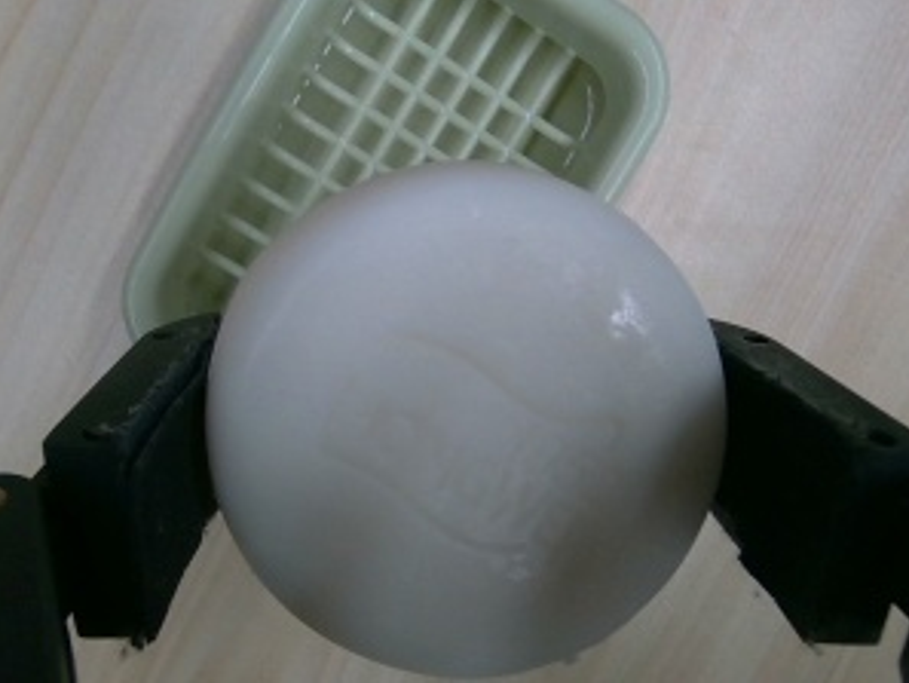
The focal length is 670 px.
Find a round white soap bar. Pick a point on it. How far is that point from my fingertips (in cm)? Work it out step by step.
Where the fingertips would meet: pixel (448, 360), depth ≈ 11.4 cm
Round white soap bar: pixel (466, 399), depth ≈ 7.4 cm
Ahead = object depth − fingertip depth = 7.4 − 11.4 = -4.0 cm
Right of the fingertips ≈ -0.1 cm
Down from the fingertips ≈ 0.2 cm
Straight-line distance = √(ahead² + right² + down²) = √((-4.0)² + (-0.1)² + 0.2²) = 4.0 cm
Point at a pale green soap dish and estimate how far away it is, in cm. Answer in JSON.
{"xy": [451, 53], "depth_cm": 16.2}
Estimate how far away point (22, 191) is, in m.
0.17
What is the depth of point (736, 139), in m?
0.18
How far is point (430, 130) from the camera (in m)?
0.16
